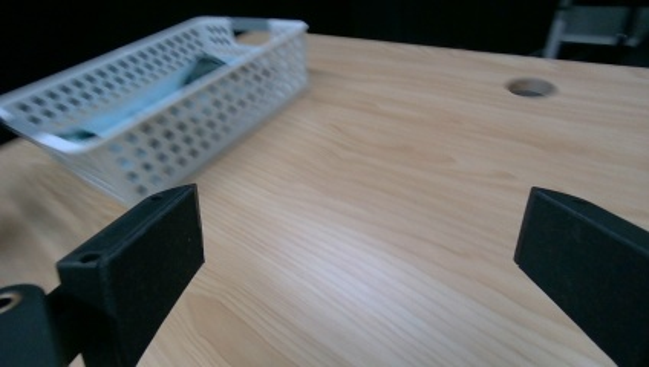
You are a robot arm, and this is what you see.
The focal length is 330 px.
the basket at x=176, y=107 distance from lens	29.5 cm
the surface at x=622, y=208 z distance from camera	23.7 cm
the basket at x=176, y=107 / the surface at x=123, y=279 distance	26.6 cm
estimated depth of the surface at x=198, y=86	30.2 cm
